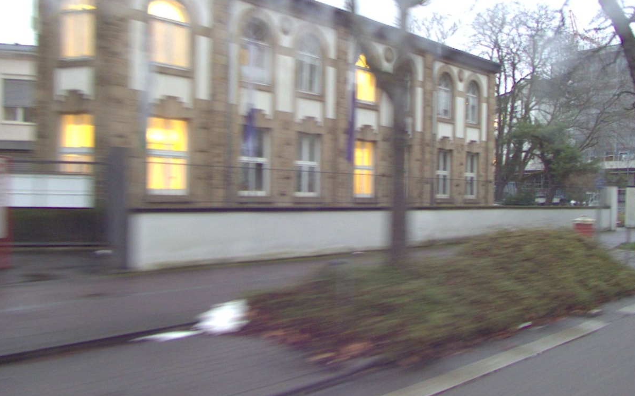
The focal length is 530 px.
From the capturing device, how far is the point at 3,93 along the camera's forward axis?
2902cm

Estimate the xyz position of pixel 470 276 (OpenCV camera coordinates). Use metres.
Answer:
(2.06, 1.03, 7.21)

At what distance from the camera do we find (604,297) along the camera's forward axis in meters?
8.77

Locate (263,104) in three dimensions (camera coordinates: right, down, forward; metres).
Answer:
(-1.84, -3.05, 17.75)

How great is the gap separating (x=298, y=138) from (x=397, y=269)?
43.7ft

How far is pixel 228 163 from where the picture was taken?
54.5ft

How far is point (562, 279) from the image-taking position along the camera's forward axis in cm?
831

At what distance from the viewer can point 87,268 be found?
857 cm

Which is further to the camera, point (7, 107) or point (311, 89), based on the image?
point (7, 107)

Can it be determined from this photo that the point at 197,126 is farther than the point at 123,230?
Yes

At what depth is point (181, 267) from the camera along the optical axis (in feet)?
29.4

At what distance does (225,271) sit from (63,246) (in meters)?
4.03

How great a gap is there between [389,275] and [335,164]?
13.5 metres

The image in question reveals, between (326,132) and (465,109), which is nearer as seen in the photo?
(326,132)

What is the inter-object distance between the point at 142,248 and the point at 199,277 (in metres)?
1.13

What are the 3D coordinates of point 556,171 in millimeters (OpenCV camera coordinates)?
(13357, -1456, 30071)

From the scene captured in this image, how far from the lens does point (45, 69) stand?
14.7 metres

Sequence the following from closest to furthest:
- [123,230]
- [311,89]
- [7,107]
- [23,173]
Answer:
[123,230]
[23,173]
[311,89]
[7,107]

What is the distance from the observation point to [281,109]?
18.2 metres

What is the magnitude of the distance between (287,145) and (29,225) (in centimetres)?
943

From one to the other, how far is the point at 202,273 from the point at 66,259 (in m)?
2.71

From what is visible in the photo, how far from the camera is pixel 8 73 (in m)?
29.0

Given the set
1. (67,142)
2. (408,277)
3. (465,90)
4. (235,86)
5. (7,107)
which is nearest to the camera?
(408,277)
